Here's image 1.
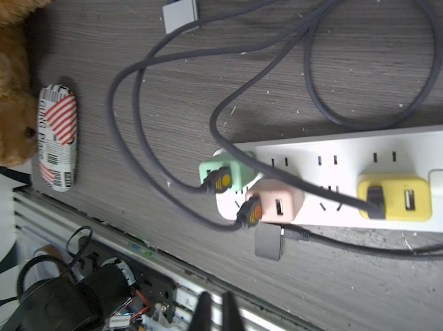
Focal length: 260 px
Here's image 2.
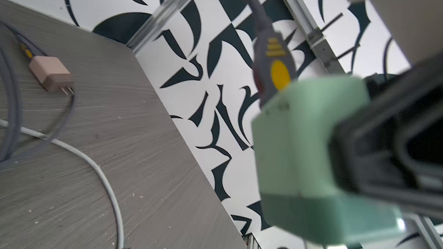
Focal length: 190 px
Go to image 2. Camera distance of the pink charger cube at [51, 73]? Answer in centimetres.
29.5 cm
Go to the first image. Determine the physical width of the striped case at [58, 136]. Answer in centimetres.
6.4 cm
